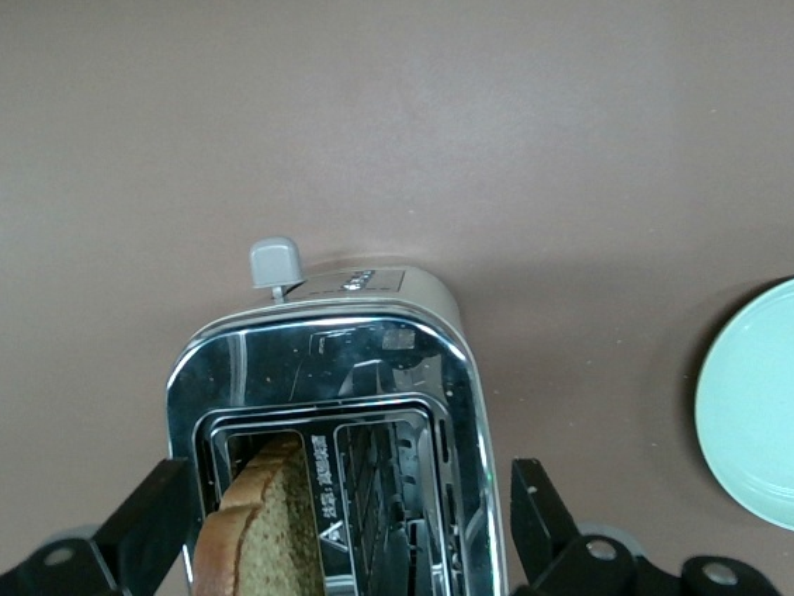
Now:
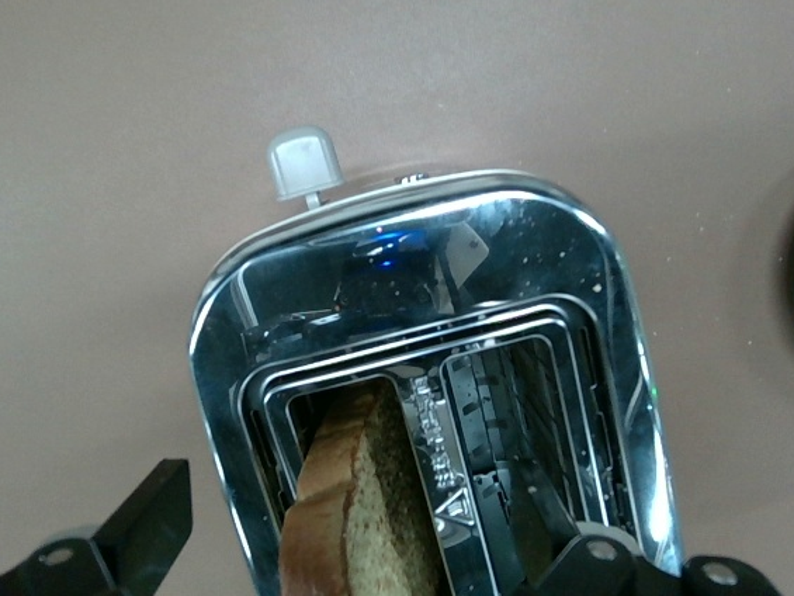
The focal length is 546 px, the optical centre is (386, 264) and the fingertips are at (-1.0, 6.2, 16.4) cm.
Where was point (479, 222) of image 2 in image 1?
[371, 336]
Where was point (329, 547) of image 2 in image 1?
[229, 543]
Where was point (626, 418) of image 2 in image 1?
[464, 490]
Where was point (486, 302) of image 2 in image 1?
[372, 391]
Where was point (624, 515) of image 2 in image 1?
[458, 565]
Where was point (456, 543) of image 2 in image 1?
[333, 561]
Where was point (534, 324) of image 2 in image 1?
[404, 410]
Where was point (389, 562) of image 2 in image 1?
[283, 568]
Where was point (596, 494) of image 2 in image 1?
[440, 545]
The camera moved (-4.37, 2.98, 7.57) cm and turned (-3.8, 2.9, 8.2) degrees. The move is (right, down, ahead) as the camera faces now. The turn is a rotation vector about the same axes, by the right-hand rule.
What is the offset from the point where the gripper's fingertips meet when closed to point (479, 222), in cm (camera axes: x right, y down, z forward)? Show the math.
In image 1: (371, 336)
Lens distortion: small
Corrected for the turn = (371, 336) rotated by (3.8, -2.9, -8.2) degrees = (351, 303)
Shift in x = 351 − 479 = -128 px
Pixels from centre = 351 − 386 = -35 px
Depth = (focal length × move right − pixels from centre × move ahead) ÷ shift = (546 × (-4.37) − (-35) × 7.57) ÷ (-128) = (-2386.02 − (-264.95)) ÷ (-128) = -2121.07 ÷ (-128) = 16.6 cm
Right of the camera = (x − centre x) × depth ÷ focal length = (479 − 386) × 16.6 ÷ 546 = 2.8 cm
Down from the camera = (y − centre y) × depth ÷ focal length = (222 − 264) × 16.6 ÷ 546 = -1.3 cm
From the fingertips = (right, down, depth) − fingertips = (2.8, -1.3, 16.6) − (-1.0, 6.2, 16.4) = (3.8, -7.5, 0.2) cm
Would closing now pinch that exact spot? no
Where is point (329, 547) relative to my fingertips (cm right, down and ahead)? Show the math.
In image 1: (229, 543)
Lens distortion: small
Corrected for the turn = (229, 543) rotated by (3.8, -2.9, -8.2) degrees = (243, 523)
Shift in x = 243 − 329 = -86 px
Pixels from centre = 243 − 386 = -143 px
Depth = (focal length × move right − pixels from centre × move ahead) ÷ shift = (546 × (-4.37) − (-143) × 7.57) ÷ (-86) = (-2386.02 − (-1082.51)) ÷ (-86) = -1303.51 ÷ (-86) = 15.2 cm
Right of the camera = (x − centre x) × depth ÷ focal length = (329 − 386) × 15.2 ÷ 546 = -1.6 cm
Down from the camera = (y − centre y) × depth ÷ focal length = (547 − 264) × 15.2 ÷ 546 = 7.9 cm
From the fingertips = (right, down, depth) − fingertips = (-1.6, 7.9, 15.2) − (-1.0, 6.2, 16.4) = (-0.6, 1.7, -1.2) cm
Would closing now pinch that exact spot? maybe
